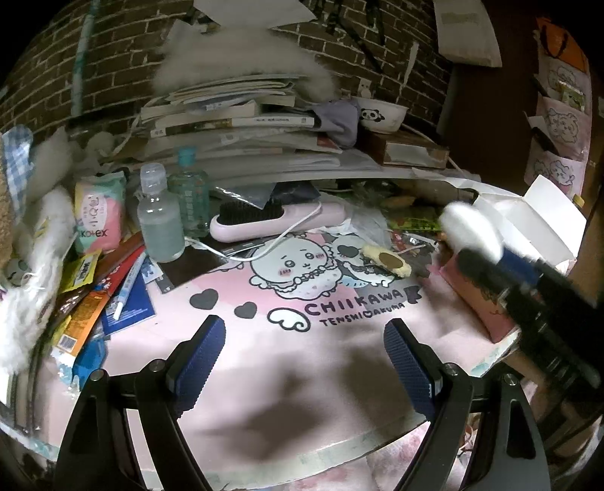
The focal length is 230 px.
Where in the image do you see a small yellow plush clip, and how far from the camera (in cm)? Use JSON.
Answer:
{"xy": [386, 260], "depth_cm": 26.8}

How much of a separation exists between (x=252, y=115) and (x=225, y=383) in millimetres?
332

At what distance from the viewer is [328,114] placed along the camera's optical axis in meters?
0.334

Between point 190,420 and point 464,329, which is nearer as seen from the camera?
point 190,420

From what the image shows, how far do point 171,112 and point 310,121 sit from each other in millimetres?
216

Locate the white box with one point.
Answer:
(529,226)

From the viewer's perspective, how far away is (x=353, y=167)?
0.327m

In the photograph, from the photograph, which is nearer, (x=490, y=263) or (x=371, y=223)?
(x=490, y=263)

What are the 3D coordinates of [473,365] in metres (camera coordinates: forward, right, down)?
(0.186, 0.193, 0.121)

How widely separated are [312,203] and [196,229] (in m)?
0.163

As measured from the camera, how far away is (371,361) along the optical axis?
187 mm

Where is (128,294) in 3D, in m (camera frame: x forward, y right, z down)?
(0.179, -0.169, 0.036)

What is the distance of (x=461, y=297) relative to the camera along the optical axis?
0.271 meters

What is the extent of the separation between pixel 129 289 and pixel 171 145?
211 mm

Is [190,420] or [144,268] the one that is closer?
[190,420]

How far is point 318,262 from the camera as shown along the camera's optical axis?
281 millimetres

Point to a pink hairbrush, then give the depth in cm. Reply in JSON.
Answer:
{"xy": [279, 223], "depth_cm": 28.8}

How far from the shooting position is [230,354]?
17.2cm

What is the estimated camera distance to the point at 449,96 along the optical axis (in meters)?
0.573

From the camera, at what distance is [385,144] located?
13.20 inches

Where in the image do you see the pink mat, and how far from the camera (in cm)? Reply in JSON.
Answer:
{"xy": [339, 358], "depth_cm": 18.5}
